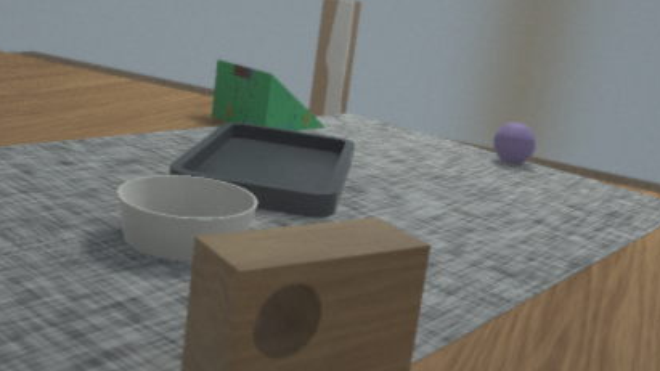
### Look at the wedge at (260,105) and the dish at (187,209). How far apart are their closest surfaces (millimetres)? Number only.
224

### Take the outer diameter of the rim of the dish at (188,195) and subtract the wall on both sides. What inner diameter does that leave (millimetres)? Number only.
64

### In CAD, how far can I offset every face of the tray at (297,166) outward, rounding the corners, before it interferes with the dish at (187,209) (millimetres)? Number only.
31

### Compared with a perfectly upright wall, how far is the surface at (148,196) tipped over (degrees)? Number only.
12

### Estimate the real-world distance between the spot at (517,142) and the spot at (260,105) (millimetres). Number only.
210

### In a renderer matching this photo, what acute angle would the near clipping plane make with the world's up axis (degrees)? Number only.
16

